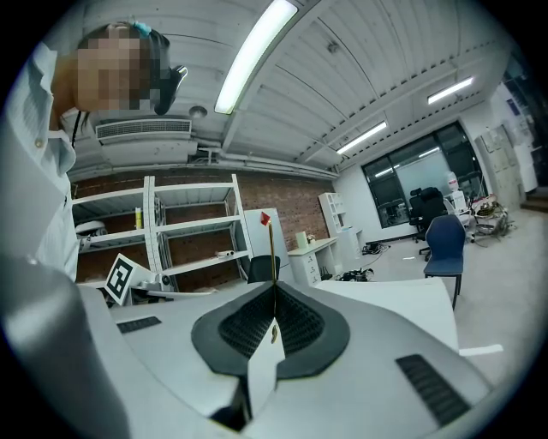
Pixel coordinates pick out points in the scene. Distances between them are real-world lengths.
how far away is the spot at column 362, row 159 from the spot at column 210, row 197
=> The distance separating the spot at column 210, row 197 and the spot at column 362, row 159 is roughly 4.41 meters.
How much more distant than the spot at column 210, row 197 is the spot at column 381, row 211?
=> Relative to the camera, the spot at column 381, row 211 is deeper than the spot at column 210, row 197 by 1.66 meters.
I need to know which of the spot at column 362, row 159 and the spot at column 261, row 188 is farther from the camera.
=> Of the pair the spot at column 362, row 159 and the spot at column 261, row 188, the one farther out is the spot at column 362, row 159.
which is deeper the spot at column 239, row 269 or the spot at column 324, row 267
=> Comparing how far the spot at column 239, row 269 and the spot at column 324, row 267 are from the camera, the farther is the spot at column 324, row 267.
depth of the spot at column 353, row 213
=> The estimated depth of the spot at column 353, row 213 from the camera is 4.03 meters.
